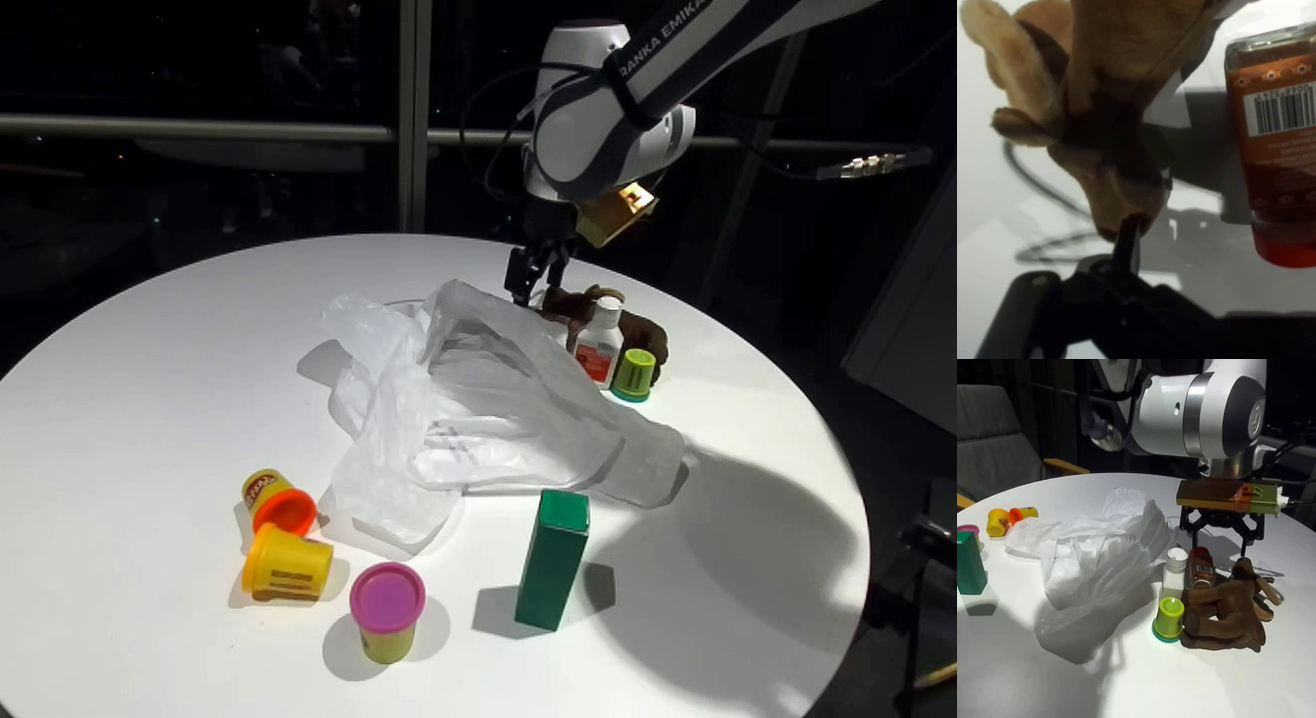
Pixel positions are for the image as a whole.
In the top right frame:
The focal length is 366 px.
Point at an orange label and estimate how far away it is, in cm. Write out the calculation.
Position in the image: (1290, 130)
Edge pixels: (1280, 60), (1301, 205)
Size in the image = sqrt((1301 - 1280)^2 + (205 - 60)^2) = 147 px
Actual size: about 6.2 cm
Distance from the camera = focal length * actual size / size in the image = 366 * 6.2 / 147 = 15.4 cm
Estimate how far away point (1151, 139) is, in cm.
21.0
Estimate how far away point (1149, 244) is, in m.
0.239
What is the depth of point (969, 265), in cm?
27.1
